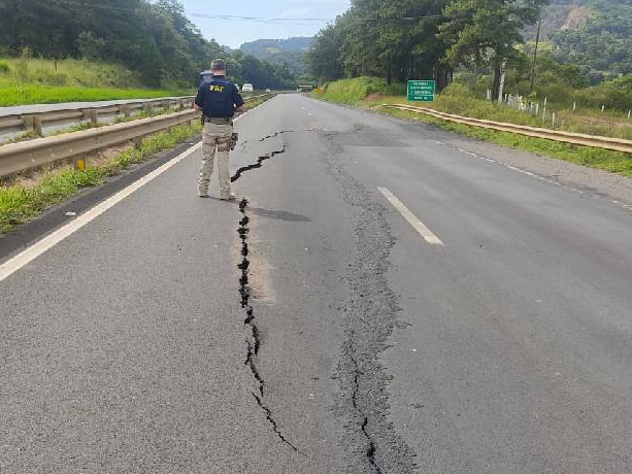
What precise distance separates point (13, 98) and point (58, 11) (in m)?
46.5

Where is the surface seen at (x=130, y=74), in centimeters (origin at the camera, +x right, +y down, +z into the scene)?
(-2126, -1862, 7007)

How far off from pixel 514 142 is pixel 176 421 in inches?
749

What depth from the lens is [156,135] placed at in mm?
16749

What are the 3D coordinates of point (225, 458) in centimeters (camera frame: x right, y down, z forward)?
(-38, 92, 250)

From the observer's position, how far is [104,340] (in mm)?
3649

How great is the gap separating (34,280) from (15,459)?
8.30 ft

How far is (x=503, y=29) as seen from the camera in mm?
43274

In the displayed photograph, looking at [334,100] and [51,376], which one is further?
[334,100]

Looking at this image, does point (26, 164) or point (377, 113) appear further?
point (377, 113)

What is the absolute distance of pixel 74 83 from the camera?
5162 centimetres

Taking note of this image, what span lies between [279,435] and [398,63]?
69817 millimetres

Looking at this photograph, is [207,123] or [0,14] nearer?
[207,123]

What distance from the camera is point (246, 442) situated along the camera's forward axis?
262 cm

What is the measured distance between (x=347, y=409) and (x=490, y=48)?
47.8m

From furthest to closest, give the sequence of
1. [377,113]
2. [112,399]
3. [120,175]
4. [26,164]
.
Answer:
[377,113] → [120,175] → [26,164] → [112,399]

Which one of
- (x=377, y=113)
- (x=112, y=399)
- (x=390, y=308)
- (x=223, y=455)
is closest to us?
(x=223, y=455)

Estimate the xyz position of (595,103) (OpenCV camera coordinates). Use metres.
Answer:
(29.87, -14.26, 63.76)

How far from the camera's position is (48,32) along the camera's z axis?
7251 centimetres

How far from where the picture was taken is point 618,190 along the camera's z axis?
35.9 feet

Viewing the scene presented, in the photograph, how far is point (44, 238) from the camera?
6.04 m

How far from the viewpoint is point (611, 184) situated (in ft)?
38.1

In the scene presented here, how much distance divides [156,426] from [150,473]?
36 centimetres
